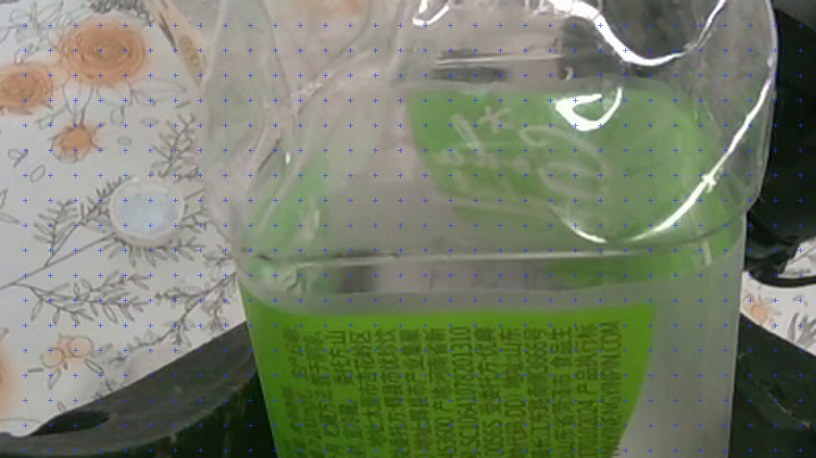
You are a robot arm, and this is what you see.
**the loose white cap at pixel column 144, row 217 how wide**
1.2 inches

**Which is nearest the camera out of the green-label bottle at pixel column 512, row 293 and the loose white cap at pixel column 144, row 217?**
the green-label bottle

